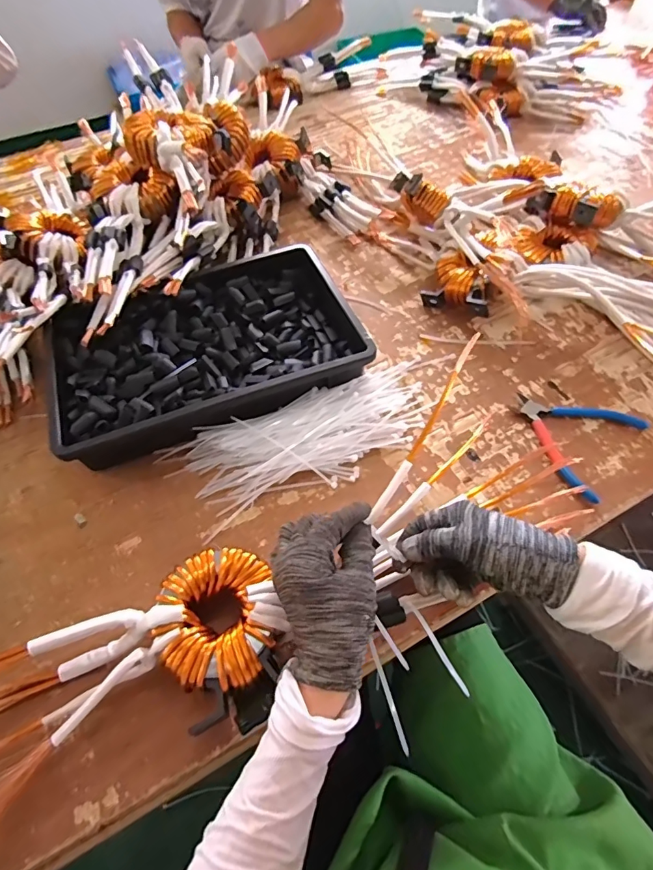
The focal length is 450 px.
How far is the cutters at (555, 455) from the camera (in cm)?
53.2
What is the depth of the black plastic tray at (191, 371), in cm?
59.6
